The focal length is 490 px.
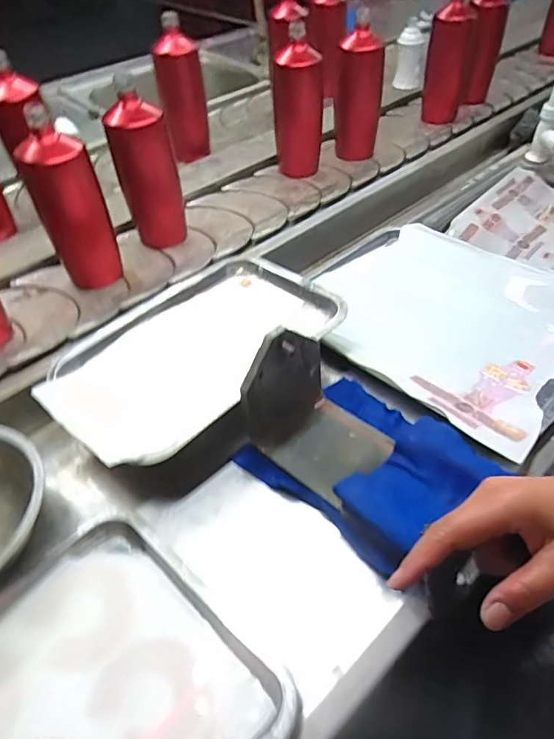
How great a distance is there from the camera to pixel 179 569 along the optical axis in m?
0.40

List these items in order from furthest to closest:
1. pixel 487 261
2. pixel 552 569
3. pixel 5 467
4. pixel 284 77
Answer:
pixel 284 77, pixel 487 261, pixel 5 467, pixel 552 569

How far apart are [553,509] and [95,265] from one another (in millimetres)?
633

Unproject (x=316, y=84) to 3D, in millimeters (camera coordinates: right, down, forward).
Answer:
(68, -461, 882)

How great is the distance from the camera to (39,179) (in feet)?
2.06

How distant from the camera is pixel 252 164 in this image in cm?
97.7

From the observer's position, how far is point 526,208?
2.990 ft

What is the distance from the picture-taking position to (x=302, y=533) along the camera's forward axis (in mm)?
444

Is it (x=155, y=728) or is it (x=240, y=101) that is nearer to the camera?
(x=155, y=728)

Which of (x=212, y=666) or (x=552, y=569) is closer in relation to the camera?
(x=552, y=569)

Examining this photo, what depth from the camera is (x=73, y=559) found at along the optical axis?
0.42 meters

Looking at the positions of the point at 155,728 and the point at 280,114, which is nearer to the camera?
the point at 155,728

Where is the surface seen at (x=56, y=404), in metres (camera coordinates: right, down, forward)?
(-0.217, 0.038, 0.493)

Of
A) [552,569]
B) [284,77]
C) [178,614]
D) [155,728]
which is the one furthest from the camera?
[284,77]

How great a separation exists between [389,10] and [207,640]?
2303 mm

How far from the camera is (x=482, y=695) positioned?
0.33 m

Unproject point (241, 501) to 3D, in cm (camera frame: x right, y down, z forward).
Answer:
(-3.5, 13.0, 46.5)

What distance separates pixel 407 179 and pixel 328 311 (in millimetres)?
450

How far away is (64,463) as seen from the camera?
523 mm

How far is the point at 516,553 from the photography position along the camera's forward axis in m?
0.28

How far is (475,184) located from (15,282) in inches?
30.90

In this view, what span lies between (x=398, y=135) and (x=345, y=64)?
7.07 inches

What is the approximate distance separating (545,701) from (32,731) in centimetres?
36.2
